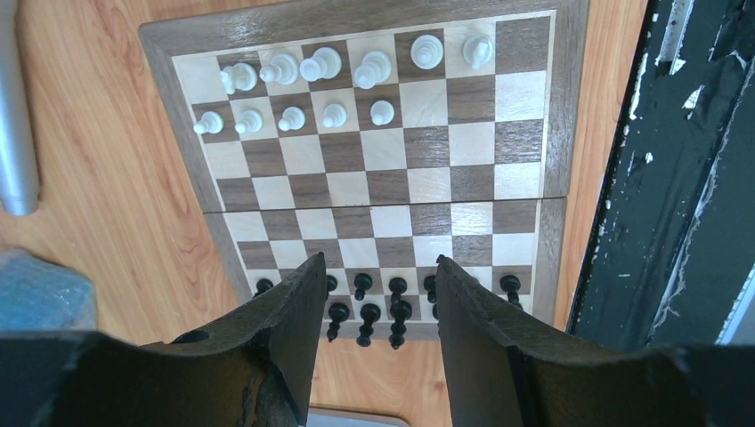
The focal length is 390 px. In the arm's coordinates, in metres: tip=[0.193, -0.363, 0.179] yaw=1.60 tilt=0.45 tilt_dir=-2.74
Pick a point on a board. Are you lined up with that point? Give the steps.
Board: at (392, 195)
Where the gripper would land: (416, 153)
Offset right in the picture ≈ -0.016 m
Offset up in the picture ≈ -0.034 m
Picture right, in the arm's axes = (cos(yaw), sin(yaw)) = (cos(1.60), sin(1.60)) = (-0.029, 1.000)
Picture up, in the arm's axes = (-sin(yaw), cos(yaw)) = (-1.000, -0.029)
Move = offset right × picture right + offset up × picture up = -0.016 × (-0.029, 1.000) + (-0.034) × (-1.000, -0.029) = (0.034, -0.015) m
Goal = tip + move = (0.193, -0.363) + (0.034, -0.015) = (0.227, -0.378) m
Length of the move = √(0.034² + (-0.015)²) = 0.037 m
Lined up (within 0.02 m)? 0.037 ≥ 0.02, so no
